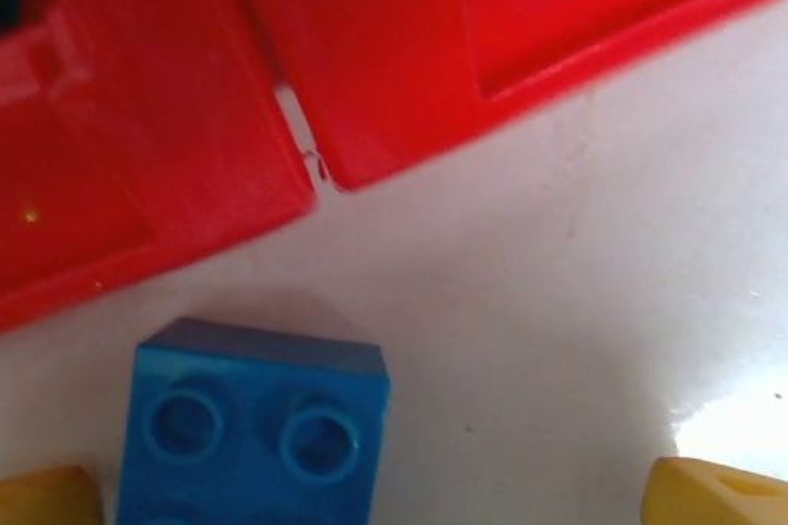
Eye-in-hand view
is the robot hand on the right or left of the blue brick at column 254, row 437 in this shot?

Right.

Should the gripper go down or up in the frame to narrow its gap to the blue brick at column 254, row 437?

Up.

